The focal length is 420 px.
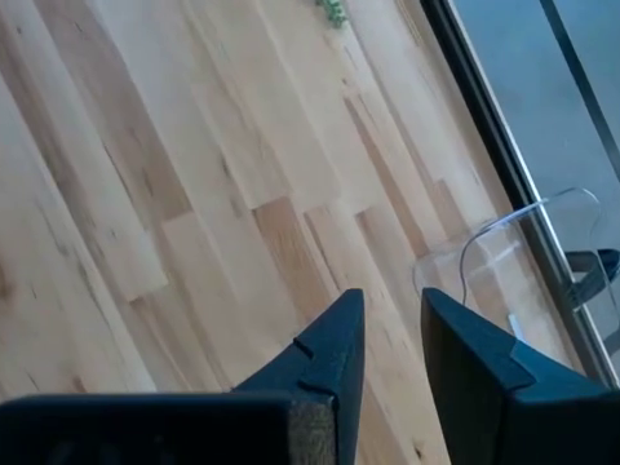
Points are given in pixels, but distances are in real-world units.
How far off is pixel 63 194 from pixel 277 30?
0.24 metres

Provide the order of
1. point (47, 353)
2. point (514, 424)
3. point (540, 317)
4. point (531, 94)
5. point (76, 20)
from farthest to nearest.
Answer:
1. point (531, 94)
2. point (540, 317)
3. point (76, 20)
4. point (47, 353)
5. point (514, 424)

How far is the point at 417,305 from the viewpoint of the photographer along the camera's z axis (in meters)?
0.42

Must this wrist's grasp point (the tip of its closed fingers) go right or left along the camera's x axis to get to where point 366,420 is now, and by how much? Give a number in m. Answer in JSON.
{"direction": "right", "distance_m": 0.031}

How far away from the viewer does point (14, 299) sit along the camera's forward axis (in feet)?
1.14

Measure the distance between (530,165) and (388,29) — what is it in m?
1.28

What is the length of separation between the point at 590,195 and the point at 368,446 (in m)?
1.56

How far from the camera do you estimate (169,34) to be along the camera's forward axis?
0.40 m

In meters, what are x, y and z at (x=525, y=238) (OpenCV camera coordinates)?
(0.250, 0.007, 0.463)

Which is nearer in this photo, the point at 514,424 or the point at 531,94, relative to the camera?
the point at 514,424

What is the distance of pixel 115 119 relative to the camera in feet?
1.25

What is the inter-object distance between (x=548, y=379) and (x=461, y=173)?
0.43m

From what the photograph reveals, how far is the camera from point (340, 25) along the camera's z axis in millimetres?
437

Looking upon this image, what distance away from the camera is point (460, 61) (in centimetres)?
45.5

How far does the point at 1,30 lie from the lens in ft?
1.21

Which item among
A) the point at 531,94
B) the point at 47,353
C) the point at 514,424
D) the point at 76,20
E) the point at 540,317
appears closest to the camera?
the point at 514,424

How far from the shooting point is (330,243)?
41.0cm

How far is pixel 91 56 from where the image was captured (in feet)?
1.25

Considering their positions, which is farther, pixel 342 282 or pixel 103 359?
pixel 342 282

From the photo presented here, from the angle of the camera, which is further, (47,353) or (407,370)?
(407,370)

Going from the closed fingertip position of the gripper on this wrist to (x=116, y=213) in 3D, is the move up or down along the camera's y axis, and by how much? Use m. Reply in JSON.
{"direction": "up", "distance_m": 0.034}

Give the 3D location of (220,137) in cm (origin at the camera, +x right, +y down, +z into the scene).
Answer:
(-8.1, -8.7, 39.8)

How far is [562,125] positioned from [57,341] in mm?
1775

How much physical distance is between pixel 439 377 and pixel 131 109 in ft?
1.23

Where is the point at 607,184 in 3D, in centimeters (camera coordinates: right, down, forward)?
(121.4, -19.8, 158.0)

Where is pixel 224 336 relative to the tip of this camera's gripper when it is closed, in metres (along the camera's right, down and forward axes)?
(-0.097, 0.072, 0.272)

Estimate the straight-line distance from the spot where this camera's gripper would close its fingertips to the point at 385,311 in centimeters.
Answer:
31.8
